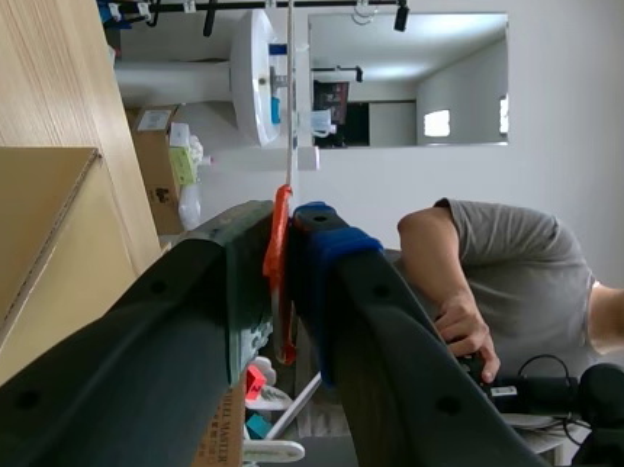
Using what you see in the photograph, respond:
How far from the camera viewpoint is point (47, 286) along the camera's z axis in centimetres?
14.8

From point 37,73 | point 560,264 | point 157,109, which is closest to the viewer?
point 37,73

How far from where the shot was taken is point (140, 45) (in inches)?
90.30

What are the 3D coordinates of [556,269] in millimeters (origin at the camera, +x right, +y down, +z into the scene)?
(443, 65, 1012)

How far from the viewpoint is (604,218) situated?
8.086 ft

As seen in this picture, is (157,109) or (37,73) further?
(157,109)

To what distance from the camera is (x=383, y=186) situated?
2487 mm

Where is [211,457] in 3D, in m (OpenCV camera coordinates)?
(-0.115, 0.256, 0.666)

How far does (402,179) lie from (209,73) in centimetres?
92.8

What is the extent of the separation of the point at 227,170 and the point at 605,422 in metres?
1.747

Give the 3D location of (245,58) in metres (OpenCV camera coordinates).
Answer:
(-0.244, -0.649, 2.088)

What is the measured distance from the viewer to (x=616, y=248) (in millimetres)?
2485

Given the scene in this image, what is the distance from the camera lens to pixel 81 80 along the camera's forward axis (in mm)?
429

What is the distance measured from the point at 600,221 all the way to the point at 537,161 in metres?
0.394

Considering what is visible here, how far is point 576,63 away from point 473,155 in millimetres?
596

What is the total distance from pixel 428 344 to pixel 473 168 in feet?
8.214

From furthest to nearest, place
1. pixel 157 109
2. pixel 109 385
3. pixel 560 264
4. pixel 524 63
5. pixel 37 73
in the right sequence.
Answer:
pixel 524 63 → pixel 157 109 → pixel 560 264 → pixel 37 73 → pixel 109 385

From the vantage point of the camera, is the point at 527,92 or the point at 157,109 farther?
the point at 527,92

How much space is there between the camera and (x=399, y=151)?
246.4cm

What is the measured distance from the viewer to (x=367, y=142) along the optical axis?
2578 mm

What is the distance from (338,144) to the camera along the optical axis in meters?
2.560

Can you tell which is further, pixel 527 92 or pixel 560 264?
pixel 527 92

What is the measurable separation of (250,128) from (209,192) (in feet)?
1.171
